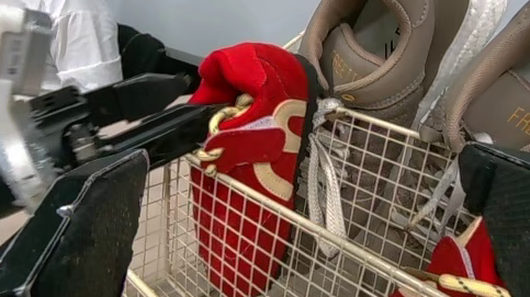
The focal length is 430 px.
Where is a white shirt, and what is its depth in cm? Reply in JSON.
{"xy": [83, 60], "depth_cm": 87.6}
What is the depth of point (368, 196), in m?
0.268
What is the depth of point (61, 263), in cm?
6.2
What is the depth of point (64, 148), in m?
0.210
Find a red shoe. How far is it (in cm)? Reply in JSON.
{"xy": [256, 143], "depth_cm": 23.8}
